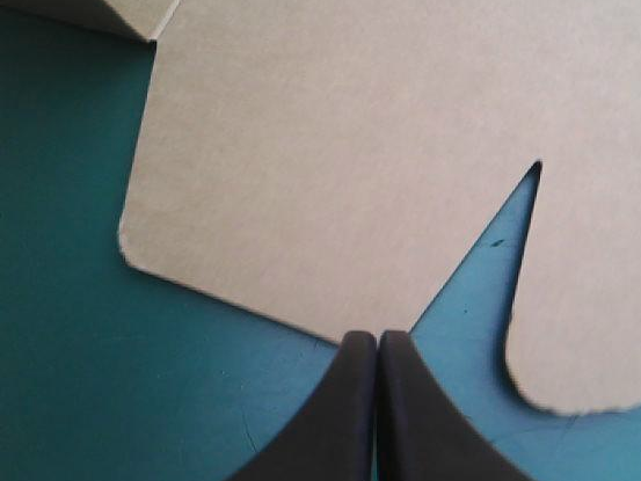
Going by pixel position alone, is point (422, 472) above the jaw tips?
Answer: No.
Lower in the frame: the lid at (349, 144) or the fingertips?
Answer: The fingertips are lower in the frame.
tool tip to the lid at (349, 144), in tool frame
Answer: 1.1 cm left, 1.7 cm up and 14.0 cm forward in the hand's frame.
